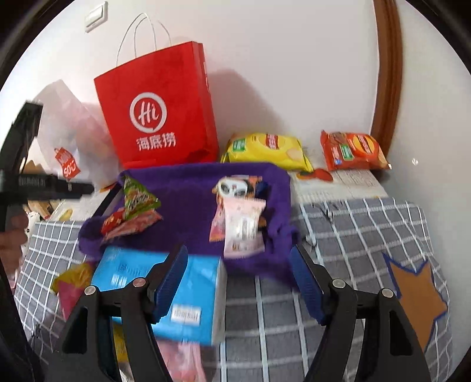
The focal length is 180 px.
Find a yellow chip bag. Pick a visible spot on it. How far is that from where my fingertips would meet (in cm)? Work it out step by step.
Where the fingertips would meet: at (240, 250), depth ≈ 12.9 cm
Yellow chip bag: at (280, 150), depth ≈ 36.6 cm
Ahead = object depth − fingertip depth = 36.6 − 12.9 = 23.7 cm
Right of the fingertips ≈ 8.6 cm
Down from the fingertips ≈ -14.1 cm
Distance = √(ahead² + right² + down²) = √(23.7² + 8.6² + (-14.1)²) = 28.9 cm
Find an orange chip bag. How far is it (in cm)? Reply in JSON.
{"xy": [346, 150], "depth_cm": 36.1}
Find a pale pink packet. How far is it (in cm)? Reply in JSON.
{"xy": [244, 240], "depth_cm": 21.8}
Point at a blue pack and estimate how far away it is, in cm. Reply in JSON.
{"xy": [195, 317], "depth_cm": 12.5}
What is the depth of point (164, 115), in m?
0.29
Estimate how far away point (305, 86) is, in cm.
36.4
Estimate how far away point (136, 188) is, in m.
0.29
